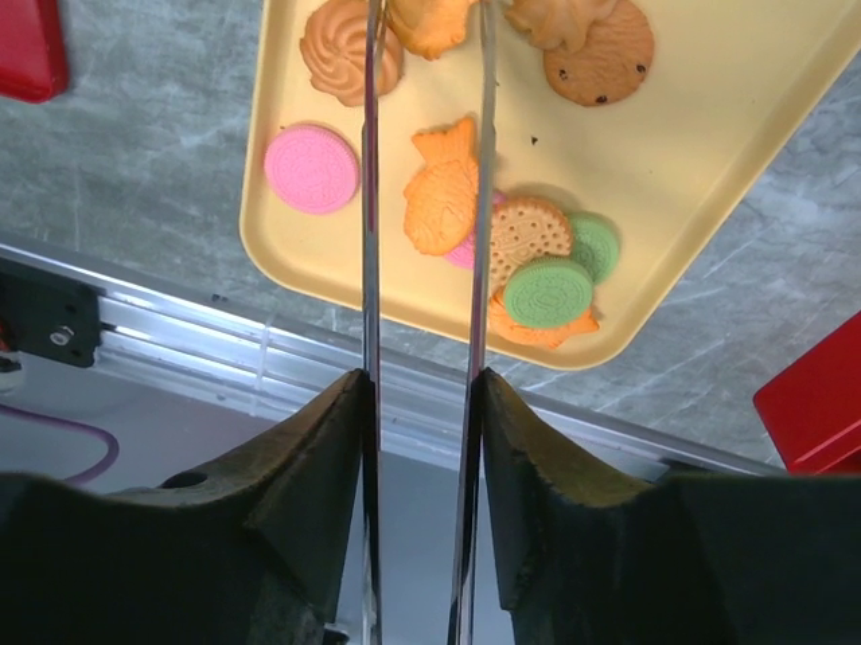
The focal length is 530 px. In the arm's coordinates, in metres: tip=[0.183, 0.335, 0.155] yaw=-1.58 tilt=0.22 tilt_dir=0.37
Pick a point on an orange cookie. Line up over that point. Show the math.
Orange cookie: at (440, 194)
Where the gripper would land: (453, 202)
Offset right in the image ≈ -0.005 m
Offset up in the image ≈ 0.002 m
Image right, in the arm's axes = (cos(yaw), sin(yaw)) = (cos(-1.58), sin(-1.58)) = (-0.009, -1.000)
Image up, in the arm's axes = (-sin(yaw), cos(yaw)) = (1.000, -0.009)
Move = offset right × image right + offset up × image up = -0.005 × (-0.009, -1.000) + 0.002 × (1.000, -0.009) = (0.002, 0.005) m
Goal = tip + move = (0.183, 0.335) + (0.002, 0.005) = (0.185, 0.340) m
Distance to move = √(0.002² + 0.005²) = 0.005 m
Lined up to begin with (within 0.02 m)? 0.005 < 0.02, so yes
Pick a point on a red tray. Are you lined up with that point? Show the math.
Red tray: at (34, 73)
Where the gripper would land: (453, 202)
Offset right in the image ≈ -0.190 m
Offset up in the image ≈ 0.048 m
Image right, in the arm's axes = (cos(yaw), sin(yaw)) = (cos(-1.58), sin(-1.58)) = (-0.009, -1.000)
Image up, in the arm's axes = (-sin(yaw), cos(yaw)) = (1.000, -0.009)
Move = offset right × image right + offset up × image up = -0.190 × (-0.009, -1.000) + 0.048 × (1.000, -0.009) = (0.050, 0.190) m
Goal = tip + move = (0.183, 0.335) + (0.050, 0.190) = (0.233, 0.525) m
Distance to move = √(0.050² + 0.190²) = 0.196 m
Lined up (within 0.02 m)? 0.196 ≥ 0.02, so no
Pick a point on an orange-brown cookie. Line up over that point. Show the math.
Orange-brown cookie: at (599, 74)
Where the gripper would land: (453, 202)
Offset right in the image ≈ 0.059 m
Offset up in the image ≈ 0.052 m
Image right, in the arm's axes = (cos(yaw), sin(yaw)) = (cos(-1.58), sin(-1.58)) = (-0.009, -1.000)
Image up, in the arm's axes = (-sin(yaw), cos(yaw)) = (1.000, -0.009)
Move = offset right × image right + offset up × image up = 0.059 × (-0.009, -1.000) + 0.052 × (1.000, -0.009) = (0.051, -0.059) m
Goal = tip + move = (0.183, 0.335) + (0.051, -0.059) = (0.234, 0.276) m
Distance to move = √(0.051² + (-0.059)²) = 0.078 m
Lined up to begin with (within 0.02 m)? 0.078 ≥ 0.02, so no
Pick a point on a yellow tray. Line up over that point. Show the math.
Yellow tray: at (665, 160)
Where the gripper would land: (453, 202)
Offset right in the image ≈ 0.097 m
Offset up in the image ≈ 0.013 m
Image right, in the arm's axes = (cos(yaw), sin(yaw)) = (cos(-1.58), sin(-1.58)) = (-0.009, -1.000)
Image up, in the arm's axes = (-sin(yaw), cos(yaw)) = (1.000, -0.009)
Move = offset right × image right + offset up × image up = 0.097 × (-0.009, -1.000) + 0.013 × (1.000, -0.009) = (0.012, -0.097) m
Goal = tip + move = (0.183, 0.335) + (0.012, -0.097) = (0.195, 0.238) m
Distance to move = √(0.012² + (-0.097)²) = 0.098 m
Lined up to begin with (within 0.02 m)? 0.098 ≥ 0.02, so no
